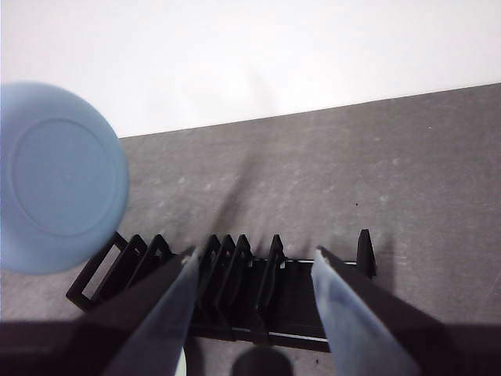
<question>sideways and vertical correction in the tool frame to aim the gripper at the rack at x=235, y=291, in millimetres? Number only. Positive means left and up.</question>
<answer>[27, -219]</answer>
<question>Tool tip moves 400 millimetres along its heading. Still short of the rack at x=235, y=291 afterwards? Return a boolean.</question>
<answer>false</answer>
